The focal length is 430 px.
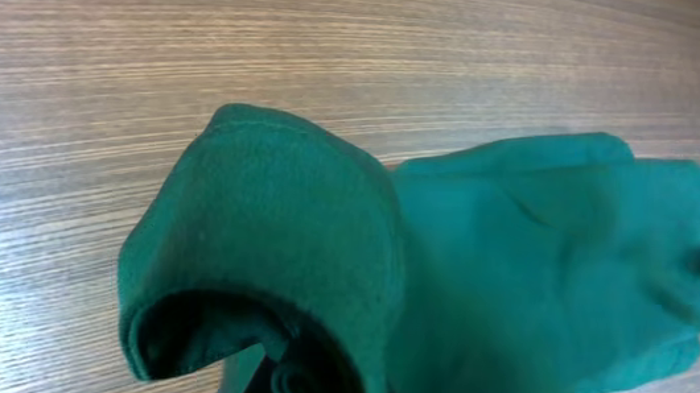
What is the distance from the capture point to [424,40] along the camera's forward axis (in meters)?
0.307

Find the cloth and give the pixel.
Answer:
(284, 231)

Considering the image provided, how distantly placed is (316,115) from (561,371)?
221 millimetres

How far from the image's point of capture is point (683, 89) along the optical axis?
423 millimetres

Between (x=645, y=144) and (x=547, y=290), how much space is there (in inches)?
7.49

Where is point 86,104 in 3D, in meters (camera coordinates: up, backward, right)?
(0.046, -0.208, -0.133)

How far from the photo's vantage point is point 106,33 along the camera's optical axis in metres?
0.220

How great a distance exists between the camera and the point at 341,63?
27.5cm

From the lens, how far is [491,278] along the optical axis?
0.270m

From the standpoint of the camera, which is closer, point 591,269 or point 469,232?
point 469,232

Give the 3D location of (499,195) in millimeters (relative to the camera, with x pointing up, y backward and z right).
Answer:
(0, -291, 99)

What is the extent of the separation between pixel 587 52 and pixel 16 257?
42.9 cm

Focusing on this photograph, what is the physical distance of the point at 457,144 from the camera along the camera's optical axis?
0.977ft

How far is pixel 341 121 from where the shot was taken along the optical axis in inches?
10.44

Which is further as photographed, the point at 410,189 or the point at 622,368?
the point at 622,368

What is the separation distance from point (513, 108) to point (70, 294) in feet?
1.004

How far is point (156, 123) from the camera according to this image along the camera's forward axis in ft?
0.722

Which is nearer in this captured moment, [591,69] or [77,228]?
[77,228]
